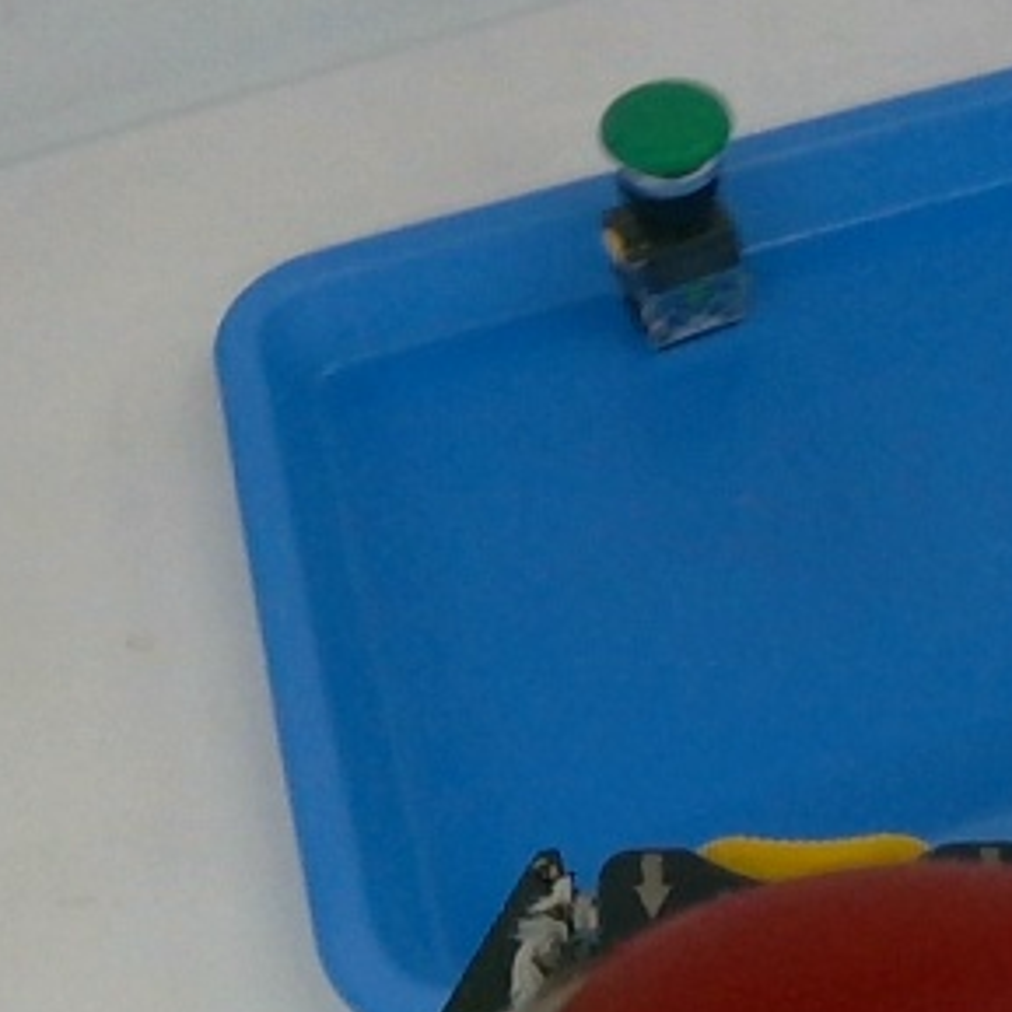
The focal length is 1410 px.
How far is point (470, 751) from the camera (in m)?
0.372
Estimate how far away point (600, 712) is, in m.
0.375
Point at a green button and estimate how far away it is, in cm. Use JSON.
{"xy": [667, 131], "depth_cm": 39.3}
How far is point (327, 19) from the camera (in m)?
0.563
